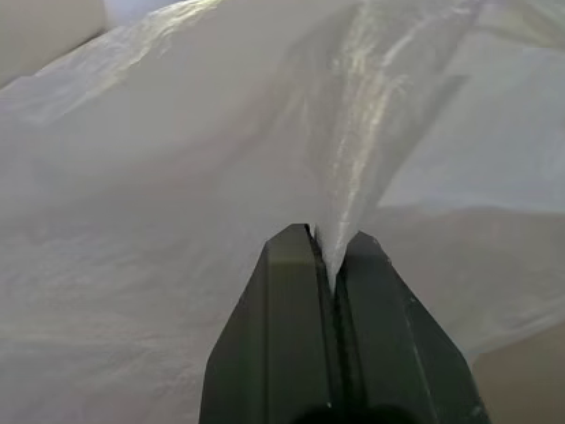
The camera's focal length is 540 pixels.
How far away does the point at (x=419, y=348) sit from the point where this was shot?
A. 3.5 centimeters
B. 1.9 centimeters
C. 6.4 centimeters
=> C
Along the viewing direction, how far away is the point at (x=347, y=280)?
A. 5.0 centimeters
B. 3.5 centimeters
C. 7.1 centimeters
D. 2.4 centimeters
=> C
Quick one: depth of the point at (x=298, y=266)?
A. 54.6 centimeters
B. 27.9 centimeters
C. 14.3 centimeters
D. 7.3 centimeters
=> D
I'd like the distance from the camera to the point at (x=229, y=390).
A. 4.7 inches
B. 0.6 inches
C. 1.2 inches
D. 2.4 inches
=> D
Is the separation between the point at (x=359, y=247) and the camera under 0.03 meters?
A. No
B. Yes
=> A
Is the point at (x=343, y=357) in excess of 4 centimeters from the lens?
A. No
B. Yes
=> B
